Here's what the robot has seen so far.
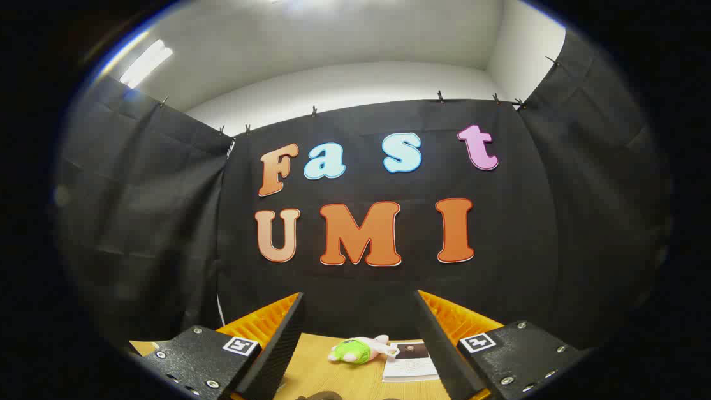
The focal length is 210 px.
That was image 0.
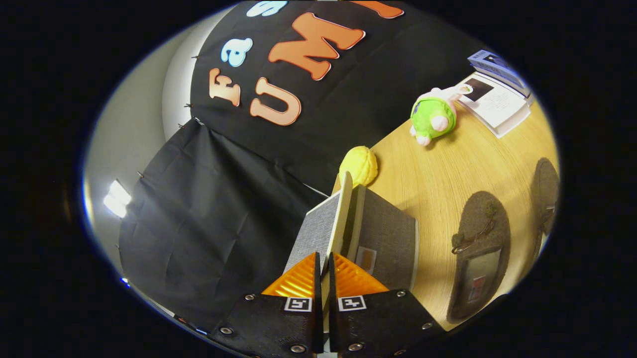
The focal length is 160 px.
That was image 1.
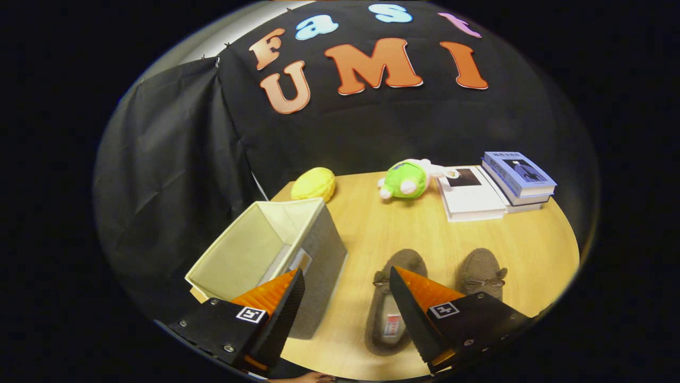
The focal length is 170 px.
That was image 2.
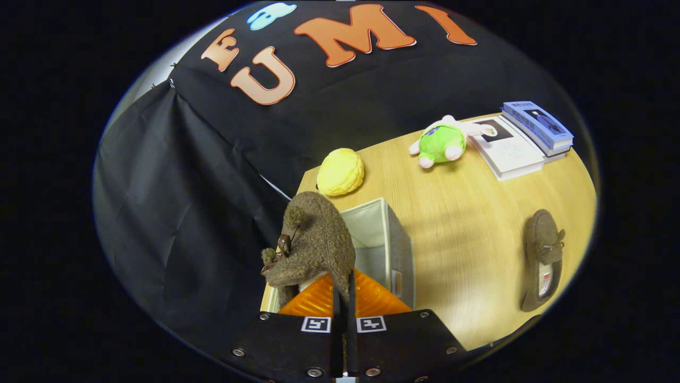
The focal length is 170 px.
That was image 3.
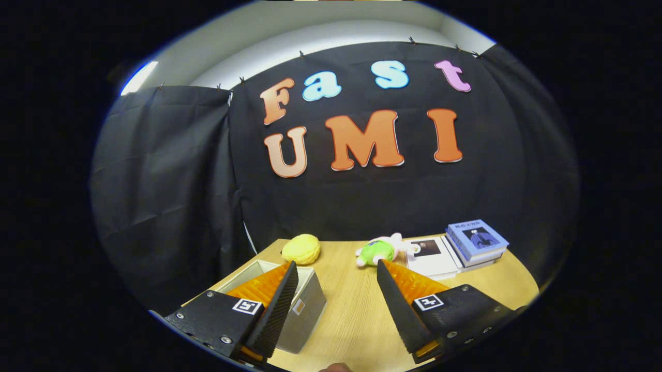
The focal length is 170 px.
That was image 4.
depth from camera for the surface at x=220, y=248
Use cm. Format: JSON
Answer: {"estimate_cm": 84.8}
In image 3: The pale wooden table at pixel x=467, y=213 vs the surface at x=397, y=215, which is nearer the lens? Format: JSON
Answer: {"estimate": "pale wooden table at pixel x=467, y=213"}
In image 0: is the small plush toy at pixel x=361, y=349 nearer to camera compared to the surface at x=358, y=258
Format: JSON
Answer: {"estimate": true}
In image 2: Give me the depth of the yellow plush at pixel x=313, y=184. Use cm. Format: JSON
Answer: {"estimate_cm": 56.1}
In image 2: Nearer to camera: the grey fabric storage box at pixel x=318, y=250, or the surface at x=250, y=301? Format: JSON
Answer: {"estimate": "surface at x=250, y=301"}
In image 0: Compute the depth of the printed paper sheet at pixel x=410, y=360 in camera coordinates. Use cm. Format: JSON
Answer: {"estimate_cm": 43.5}
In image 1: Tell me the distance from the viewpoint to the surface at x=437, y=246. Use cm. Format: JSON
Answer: {"estimate_cm": 21.5}
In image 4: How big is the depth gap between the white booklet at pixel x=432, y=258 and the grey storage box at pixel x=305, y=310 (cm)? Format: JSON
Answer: {"estimate_cm": 20.4}
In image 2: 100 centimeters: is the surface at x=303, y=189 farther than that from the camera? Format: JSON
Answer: {"estimate": false}
